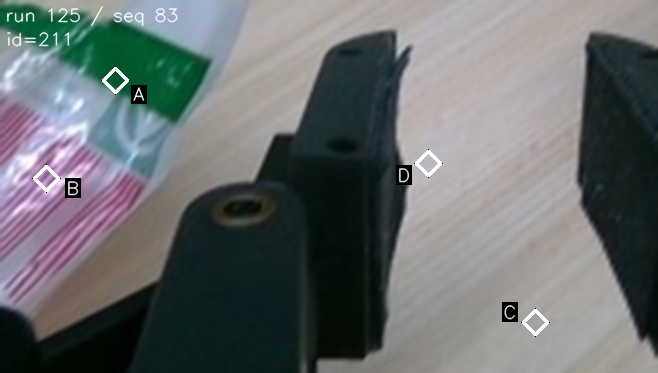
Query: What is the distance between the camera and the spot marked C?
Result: 6.8in.
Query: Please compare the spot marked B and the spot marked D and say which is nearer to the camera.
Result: The spot marked B.
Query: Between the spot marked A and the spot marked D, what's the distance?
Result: 3.5in.
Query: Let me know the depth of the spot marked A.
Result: 5.3in.
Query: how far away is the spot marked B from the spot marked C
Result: 4.2in.
